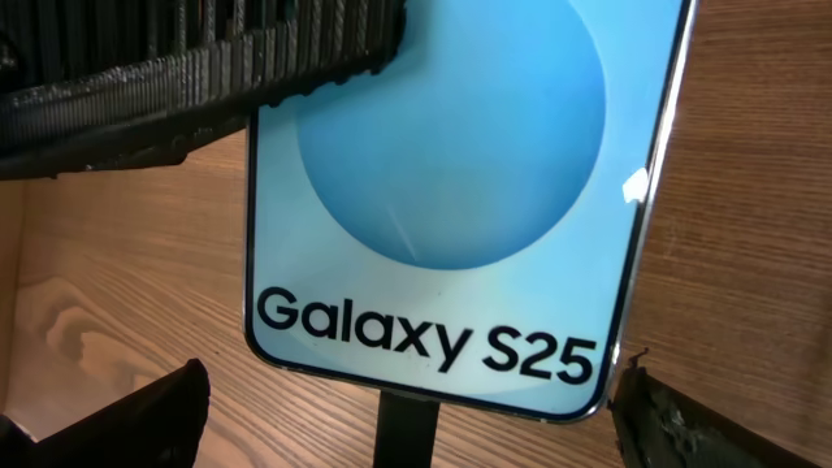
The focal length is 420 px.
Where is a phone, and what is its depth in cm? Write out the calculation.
Position in the image: (455, 174)
Edges: (248, 135), (648, 217)
Apparent span = √((648 − 248)² + (217 − 135)²) = 408 px
Real span ≈ 7.1 cm
Depth = focal length × real span ÷ apparent span = 420 × 7.1 ÷ 408 = 7.3 cm
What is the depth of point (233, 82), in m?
0.067
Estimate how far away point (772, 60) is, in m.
0.207
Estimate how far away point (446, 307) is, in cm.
7.4
